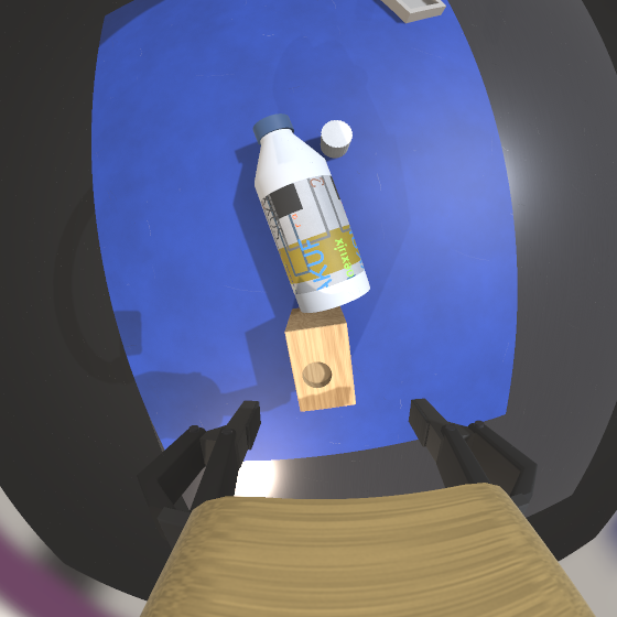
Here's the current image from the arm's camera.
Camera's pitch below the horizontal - 77 degrees
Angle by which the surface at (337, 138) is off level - 0 degrees
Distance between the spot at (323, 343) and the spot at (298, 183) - 4 in
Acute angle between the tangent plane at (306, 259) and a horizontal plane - 20 degrees
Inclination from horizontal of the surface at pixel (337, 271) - 15 degrees
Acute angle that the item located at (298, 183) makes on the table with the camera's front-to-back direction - 24 degrees
